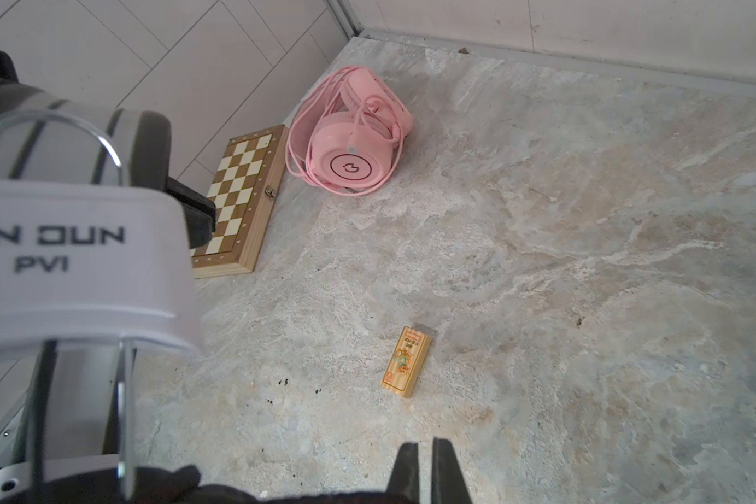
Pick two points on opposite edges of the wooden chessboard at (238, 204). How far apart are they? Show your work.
True size ≈ 24.1 cm
Opposite edges: (216, 276), (262, 129)
Apparent size = √((262 - 216)² + (276 - 129)²) = 154 px
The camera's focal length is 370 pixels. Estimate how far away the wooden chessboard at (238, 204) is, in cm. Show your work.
Depth = focal length × true size / apparent size = 370 × 24.1 / 154 = 57.9 cm
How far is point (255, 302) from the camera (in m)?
0.496
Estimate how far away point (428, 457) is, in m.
0.331
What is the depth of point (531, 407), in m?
0.317
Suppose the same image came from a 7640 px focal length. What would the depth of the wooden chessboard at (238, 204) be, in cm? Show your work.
Depth = focal length × true size / apparent size = 7640 × 24.1 / 154 = 1195.6 cm
